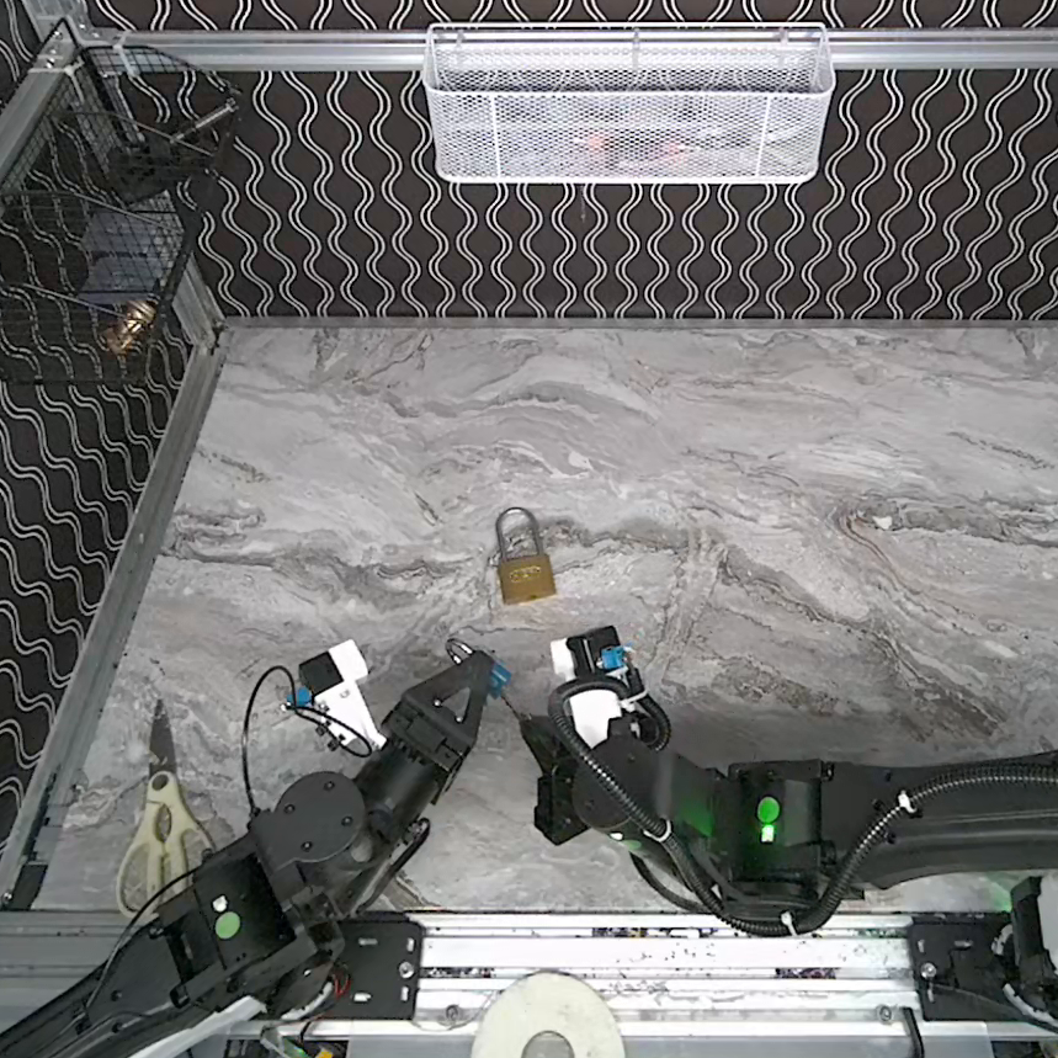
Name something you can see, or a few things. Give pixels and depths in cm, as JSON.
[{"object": "brass padlock", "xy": [521, 575], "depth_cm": 98.2}, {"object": "beige handled scissors", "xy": [170, 841], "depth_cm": 82.3}]
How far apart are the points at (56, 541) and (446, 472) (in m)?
0.405
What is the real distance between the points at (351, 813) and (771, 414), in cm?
72.1
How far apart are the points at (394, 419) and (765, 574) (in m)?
0.483
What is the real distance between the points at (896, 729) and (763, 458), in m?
0.338
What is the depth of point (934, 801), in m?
0.508
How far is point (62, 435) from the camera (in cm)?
95.5
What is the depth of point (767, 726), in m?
0.905
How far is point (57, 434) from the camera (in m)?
0.940
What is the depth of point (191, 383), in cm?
123.6
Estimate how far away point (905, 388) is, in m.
1.167
